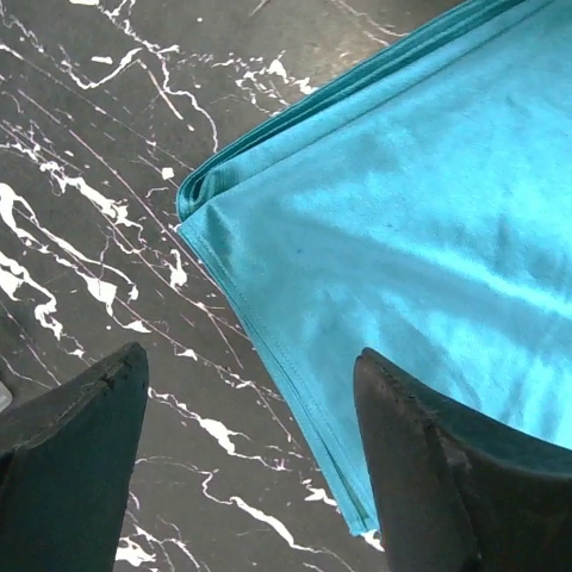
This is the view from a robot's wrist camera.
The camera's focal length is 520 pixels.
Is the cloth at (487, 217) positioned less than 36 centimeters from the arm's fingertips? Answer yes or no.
yes

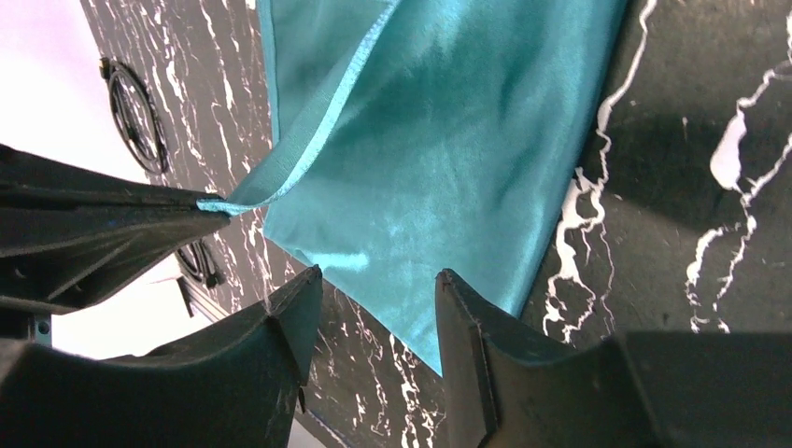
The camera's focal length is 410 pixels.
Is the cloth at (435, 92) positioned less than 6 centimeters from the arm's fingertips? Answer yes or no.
no

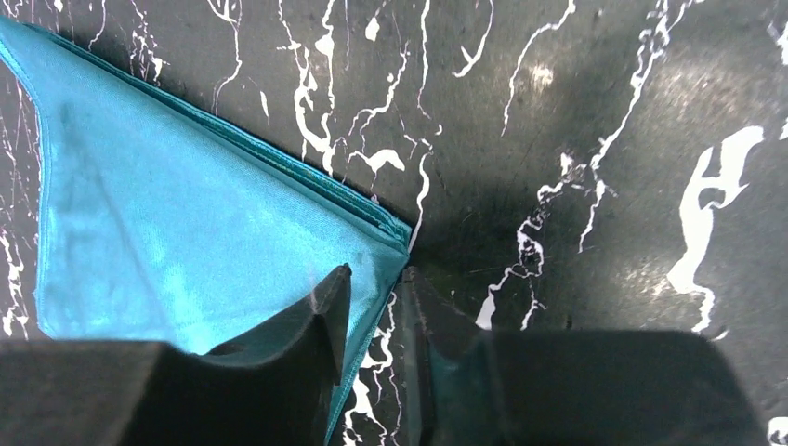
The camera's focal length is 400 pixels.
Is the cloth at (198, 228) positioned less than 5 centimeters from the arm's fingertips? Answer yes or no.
no

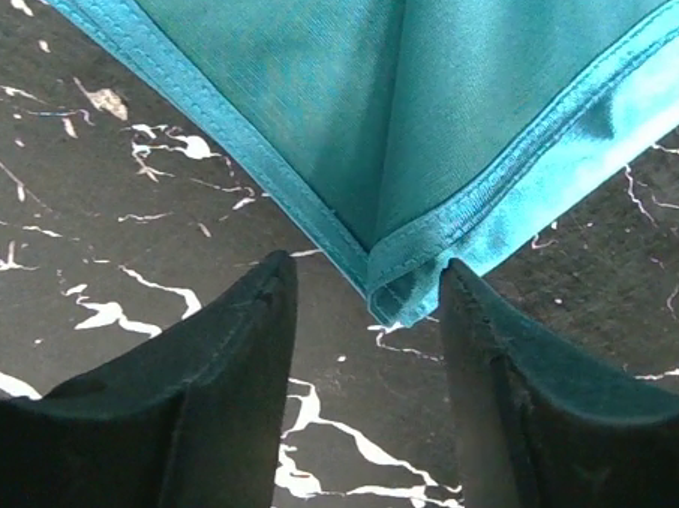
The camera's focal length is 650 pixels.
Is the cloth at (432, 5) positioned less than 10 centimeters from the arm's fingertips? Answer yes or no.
yes

